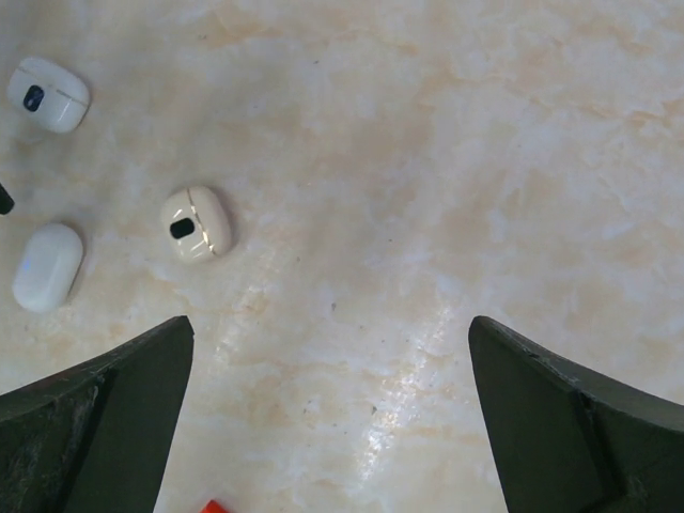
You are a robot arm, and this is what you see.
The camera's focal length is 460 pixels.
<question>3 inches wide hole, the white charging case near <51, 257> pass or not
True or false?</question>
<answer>true</answer>
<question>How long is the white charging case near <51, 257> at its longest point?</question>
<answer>About 2.7 inches.</answer>
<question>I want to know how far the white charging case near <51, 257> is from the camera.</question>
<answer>13.7 inches.</answer>
